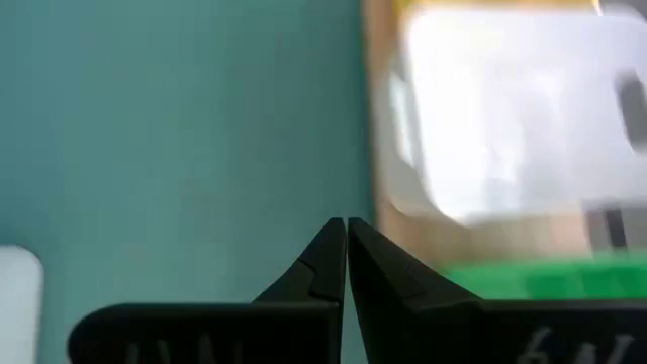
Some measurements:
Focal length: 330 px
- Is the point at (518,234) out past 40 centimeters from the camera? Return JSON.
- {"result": false}
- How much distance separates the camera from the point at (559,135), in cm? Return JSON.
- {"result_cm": 23.0}
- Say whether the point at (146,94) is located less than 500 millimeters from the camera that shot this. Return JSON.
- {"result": true}
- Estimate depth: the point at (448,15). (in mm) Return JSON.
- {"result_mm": 198}
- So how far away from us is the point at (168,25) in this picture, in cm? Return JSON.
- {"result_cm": 30.1}
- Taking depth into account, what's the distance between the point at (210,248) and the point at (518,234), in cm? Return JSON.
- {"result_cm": 26.0}
